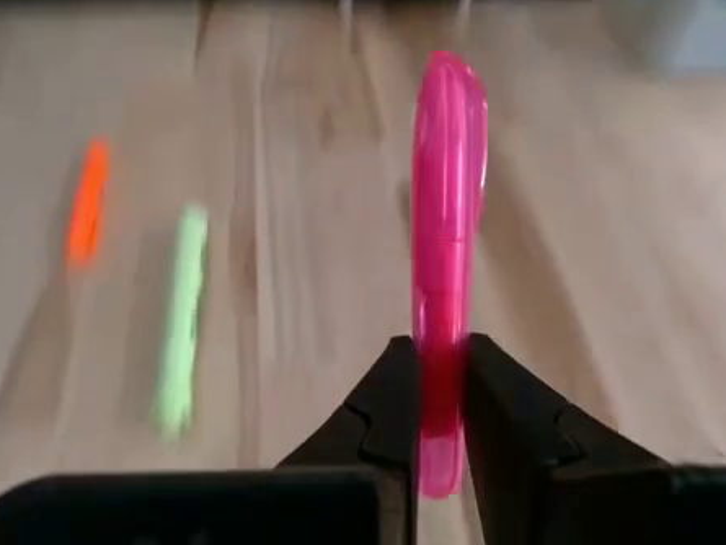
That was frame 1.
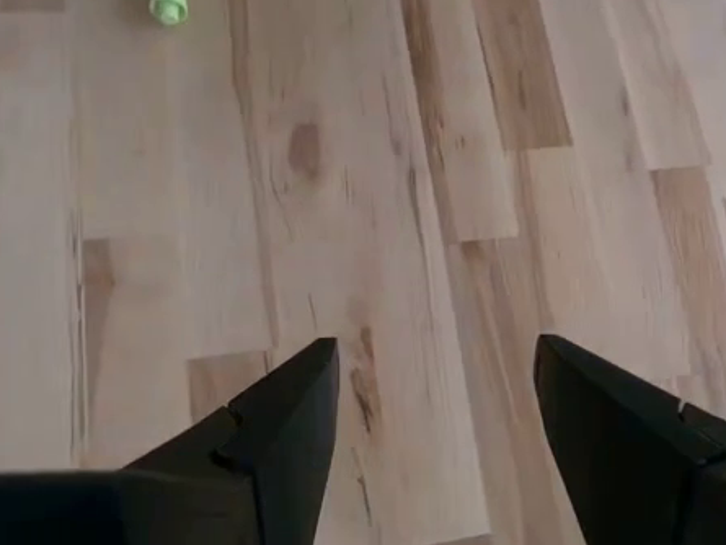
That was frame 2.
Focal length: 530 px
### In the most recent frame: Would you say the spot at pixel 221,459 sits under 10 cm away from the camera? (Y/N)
Y

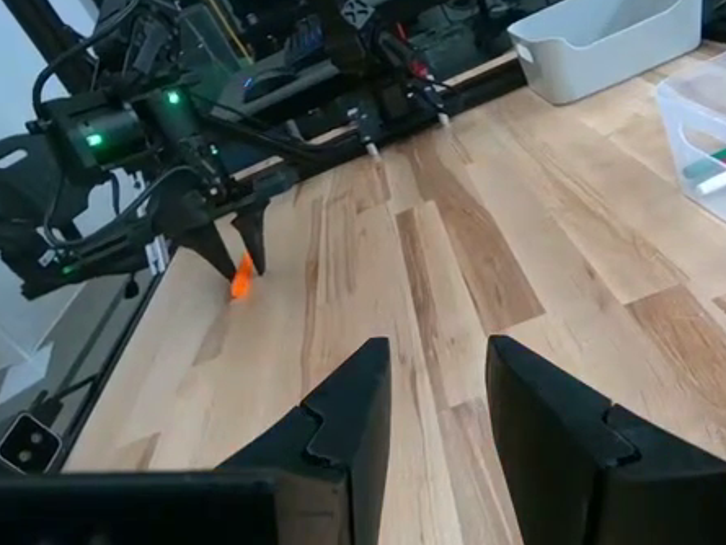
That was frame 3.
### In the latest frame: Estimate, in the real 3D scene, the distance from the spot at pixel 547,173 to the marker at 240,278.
33.6 cm

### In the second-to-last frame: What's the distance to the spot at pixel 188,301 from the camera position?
26.2 cm

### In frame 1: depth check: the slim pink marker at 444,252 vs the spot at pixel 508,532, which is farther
the slim pink marker at 444,252

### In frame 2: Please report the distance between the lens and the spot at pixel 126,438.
24.7 cm

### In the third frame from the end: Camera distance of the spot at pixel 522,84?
40.7 cm

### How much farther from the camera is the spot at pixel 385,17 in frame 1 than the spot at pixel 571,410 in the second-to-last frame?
36.8 cm

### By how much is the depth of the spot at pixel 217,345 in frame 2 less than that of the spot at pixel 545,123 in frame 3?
32.7 cm

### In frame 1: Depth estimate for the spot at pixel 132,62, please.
41.1 cm

